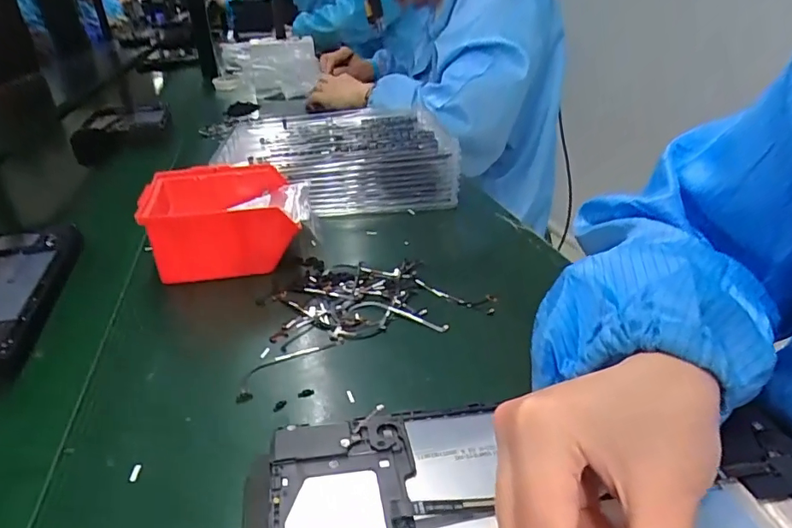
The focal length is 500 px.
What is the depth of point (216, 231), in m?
0.456
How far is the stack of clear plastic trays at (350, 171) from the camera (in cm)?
62.9
